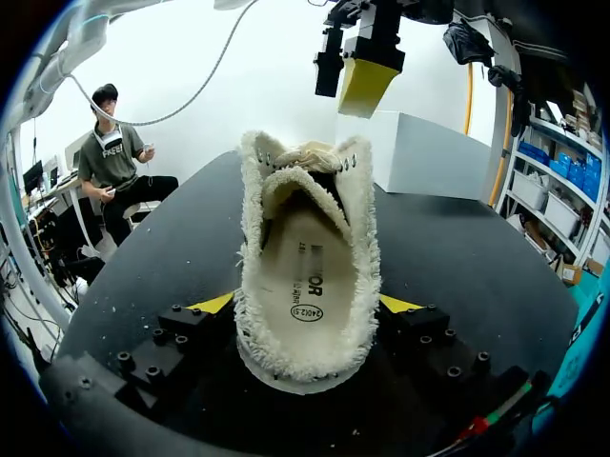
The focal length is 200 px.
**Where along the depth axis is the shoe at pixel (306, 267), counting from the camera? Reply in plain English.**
The picture puts the shoe at pixel (306, 267) at a depth of 129 mm.

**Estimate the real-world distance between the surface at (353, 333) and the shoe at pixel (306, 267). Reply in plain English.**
Measured in 3D, the distance from the surface at (353, 333) to the shoe at pixel (306, 267) is 63 mm.

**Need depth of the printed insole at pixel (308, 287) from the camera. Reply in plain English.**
In this image, the depth of the printed insole at pixel (308, 287) is roughly 116 mm.

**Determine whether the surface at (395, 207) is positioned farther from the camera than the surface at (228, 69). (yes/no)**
No

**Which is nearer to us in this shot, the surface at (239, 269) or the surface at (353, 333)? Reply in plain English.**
Between the surface at (239, 269) and the surface at (353, 333), the lens is nearest to the surface at (353, 333).

